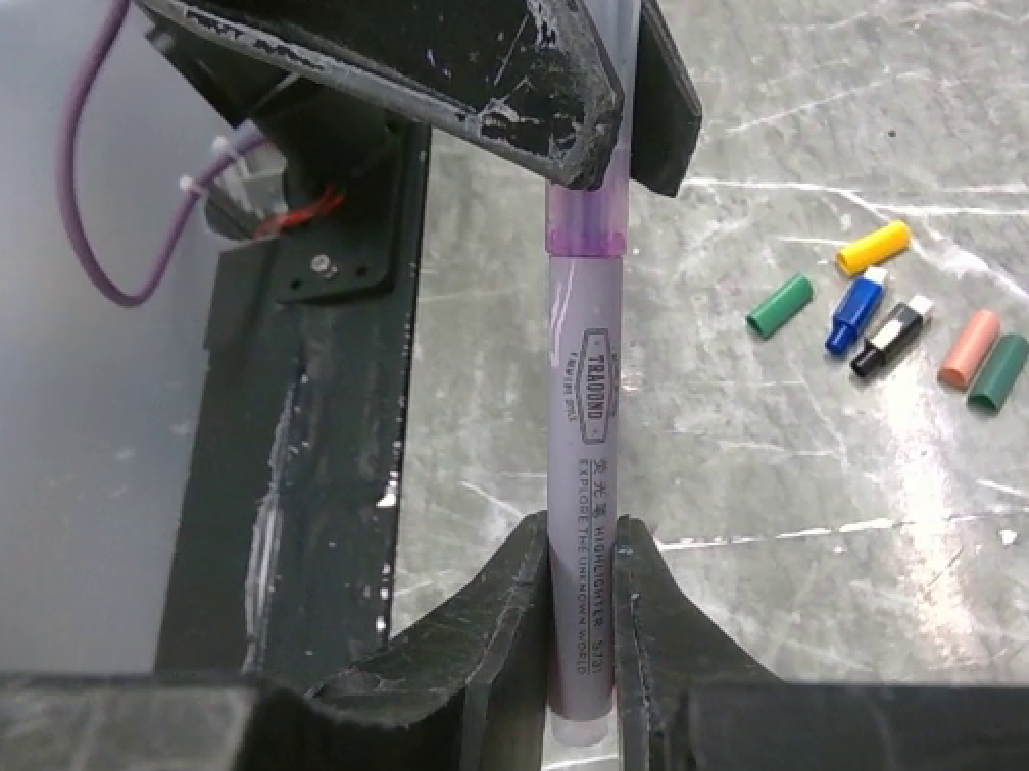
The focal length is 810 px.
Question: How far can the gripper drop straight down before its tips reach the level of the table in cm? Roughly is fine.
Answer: The drop is 18 centimetres.

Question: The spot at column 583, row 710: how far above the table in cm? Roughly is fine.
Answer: Its height is 18 centimetres.

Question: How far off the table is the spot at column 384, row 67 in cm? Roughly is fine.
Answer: Its height is 24 centimetres.

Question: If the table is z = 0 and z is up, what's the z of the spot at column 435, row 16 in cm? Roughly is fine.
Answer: Its height is 24 centimetres.

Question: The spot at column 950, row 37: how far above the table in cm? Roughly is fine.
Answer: Its height is 0 centimetres.

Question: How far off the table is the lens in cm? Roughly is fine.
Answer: The camera is at 32 centimetres.

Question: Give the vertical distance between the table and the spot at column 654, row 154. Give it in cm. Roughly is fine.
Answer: It's 23 centimetres up.

